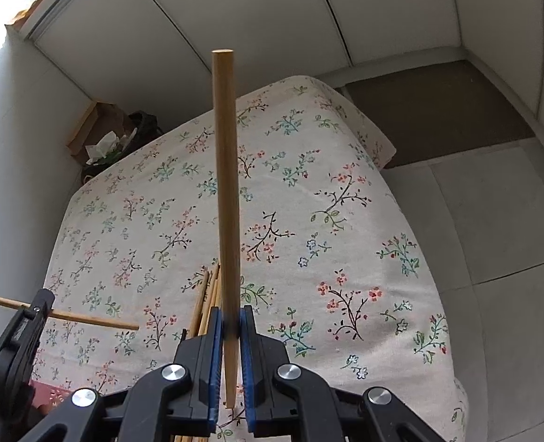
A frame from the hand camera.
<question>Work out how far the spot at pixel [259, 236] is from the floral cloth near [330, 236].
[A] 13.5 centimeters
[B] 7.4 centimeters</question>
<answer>[B]</answer>
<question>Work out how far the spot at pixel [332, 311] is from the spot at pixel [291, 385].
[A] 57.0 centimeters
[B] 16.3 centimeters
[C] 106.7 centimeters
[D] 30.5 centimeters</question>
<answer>[B]</answer>
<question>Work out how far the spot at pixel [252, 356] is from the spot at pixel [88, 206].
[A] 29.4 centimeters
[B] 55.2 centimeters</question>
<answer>[B]</answer>
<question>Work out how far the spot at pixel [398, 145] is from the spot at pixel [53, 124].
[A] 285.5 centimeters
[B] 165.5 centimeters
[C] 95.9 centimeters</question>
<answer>[C]</answer>
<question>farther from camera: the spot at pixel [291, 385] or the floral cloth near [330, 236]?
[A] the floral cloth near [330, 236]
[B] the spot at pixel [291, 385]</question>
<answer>[A]</answer>
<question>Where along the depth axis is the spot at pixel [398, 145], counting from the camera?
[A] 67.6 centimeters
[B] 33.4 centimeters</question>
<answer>[A]</answer>
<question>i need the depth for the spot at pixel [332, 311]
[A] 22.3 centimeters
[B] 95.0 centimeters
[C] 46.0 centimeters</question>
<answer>[A]</answer>
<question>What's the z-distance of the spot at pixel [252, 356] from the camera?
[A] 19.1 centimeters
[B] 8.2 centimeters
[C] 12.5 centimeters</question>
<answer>[B]</answer>
